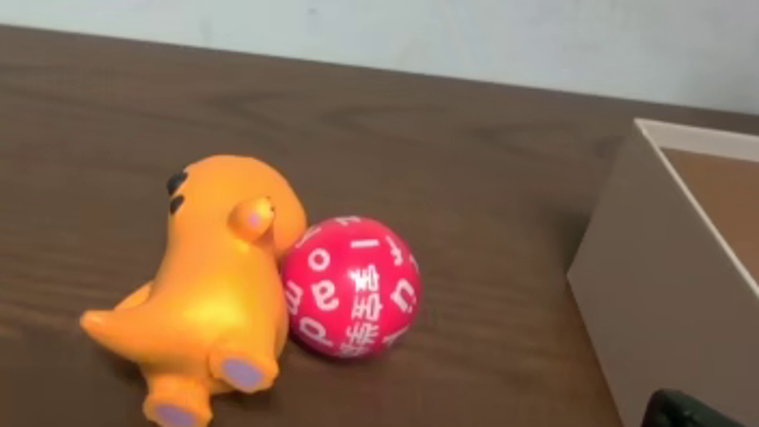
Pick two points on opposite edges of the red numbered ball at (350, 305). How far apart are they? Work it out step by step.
Actual span ≈ 5.9 cm
Endpoints: (350, 218), (350, 356)
Span in pixels = 356 - 218 = 138 px
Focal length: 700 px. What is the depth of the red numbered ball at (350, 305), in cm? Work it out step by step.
Depth = focal length * actual span / span in pixels = 700 * 5.9 / 138 = 29.9 cm
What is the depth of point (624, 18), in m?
0.586
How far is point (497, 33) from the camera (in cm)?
59.6
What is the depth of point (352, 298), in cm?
29.0
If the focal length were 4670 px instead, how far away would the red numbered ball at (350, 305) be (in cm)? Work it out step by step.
Depth = focal length * actual span / span in pixels = 4670 * 5.9 / 138 = 199.7 cm
